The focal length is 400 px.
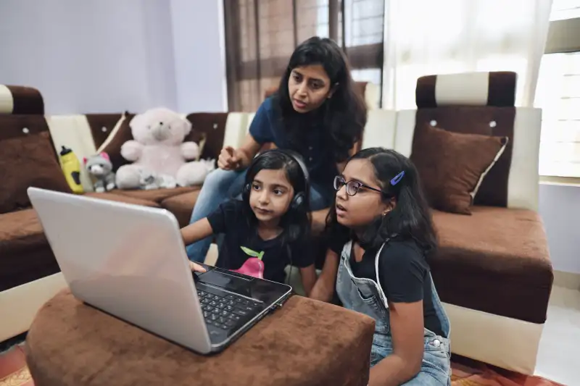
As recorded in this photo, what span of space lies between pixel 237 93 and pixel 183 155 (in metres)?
0.81

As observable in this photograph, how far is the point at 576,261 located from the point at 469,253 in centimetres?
108

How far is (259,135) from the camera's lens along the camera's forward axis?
158 cm

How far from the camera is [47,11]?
2283mm

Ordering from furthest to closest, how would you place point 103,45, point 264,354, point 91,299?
point 103,45
point 91,299
point 264,354

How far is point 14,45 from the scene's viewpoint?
2.15 metres

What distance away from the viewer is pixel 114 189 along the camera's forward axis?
2125 mm

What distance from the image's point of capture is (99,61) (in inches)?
102

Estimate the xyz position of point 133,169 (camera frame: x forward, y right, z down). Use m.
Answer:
(2.11, -0.84, -0.12)

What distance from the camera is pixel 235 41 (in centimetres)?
279

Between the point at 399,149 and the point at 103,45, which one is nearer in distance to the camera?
the point at 399,149

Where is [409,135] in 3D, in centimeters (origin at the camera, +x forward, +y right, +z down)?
(178, 54, -26)

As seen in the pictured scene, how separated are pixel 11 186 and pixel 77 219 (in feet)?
4.77

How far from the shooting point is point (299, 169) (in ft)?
3.81

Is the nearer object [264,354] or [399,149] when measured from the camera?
[264,354]

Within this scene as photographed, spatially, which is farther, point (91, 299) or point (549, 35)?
point (549, 35)

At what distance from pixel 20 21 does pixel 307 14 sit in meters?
1.62

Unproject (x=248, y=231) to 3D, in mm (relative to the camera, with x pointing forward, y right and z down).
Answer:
(1193, -126, 116)

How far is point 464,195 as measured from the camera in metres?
1.51

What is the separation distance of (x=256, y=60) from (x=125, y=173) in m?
1.21

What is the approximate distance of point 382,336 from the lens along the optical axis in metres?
0.92

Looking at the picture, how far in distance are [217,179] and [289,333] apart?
951mm

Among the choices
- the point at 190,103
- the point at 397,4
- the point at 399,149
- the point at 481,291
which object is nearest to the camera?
the point at 481,291
